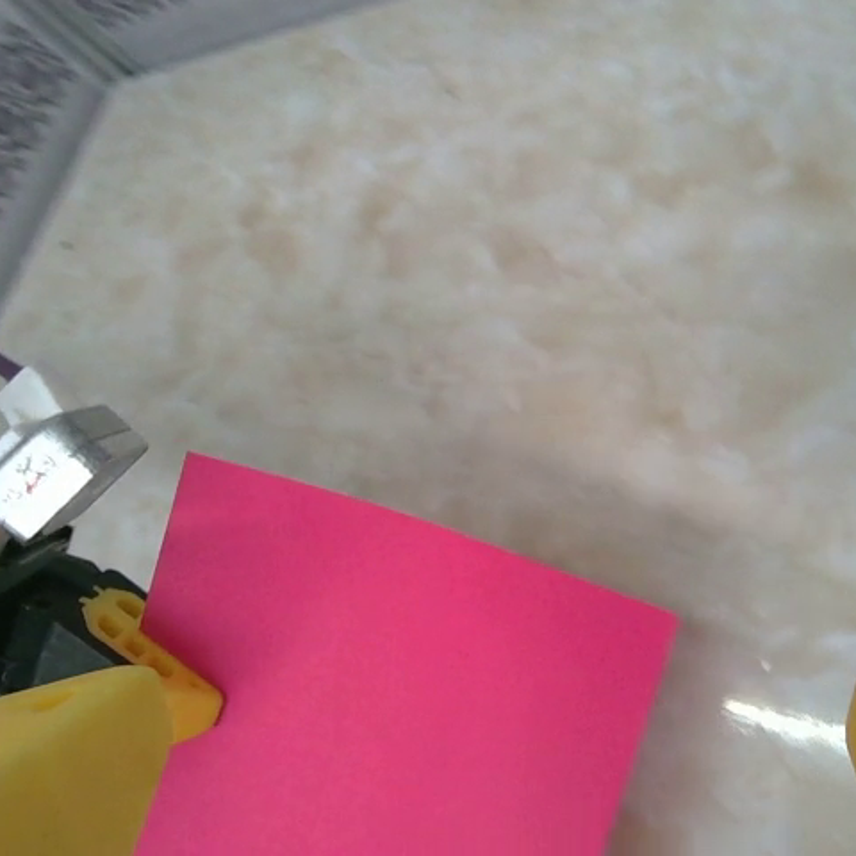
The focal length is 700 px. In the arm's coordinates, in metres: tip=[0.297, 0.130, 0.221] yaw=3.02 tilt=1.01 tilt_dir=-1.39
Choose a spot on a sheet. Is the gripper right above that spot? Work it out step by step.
Sheet: at (416, 714)
Going straight down, the gripper lands at: (750, 767)
Gap right in the picture ≈ -0.099 m
Gap up in the picture ≈ 0.017 m
Picture right, in the arm's axes = (cos(yaw), sin(yaw)) = (cos(3.02), sin(3.02)) = (-0.993, 0.121)
Picture up, in the arm's axes = (-sin(yaw), cos(yaw)) = (-0.121, -0.993)
Move = gap right × picture right + gap up × picture up = -0.099 × (-0.993, 0.121) + 0.017 × (-0.121, -0.993) = (0.096, -0.029) m
Goal = tip + move = (0.297, 0.130) + (0.096, -0.029) = (0.393, 0.101) m
Distance to move = √(0.096² + (-0.029)²) = 0.100 m
Lined up (within 0.02 m)? 0.100 ≥ 0.02, so no
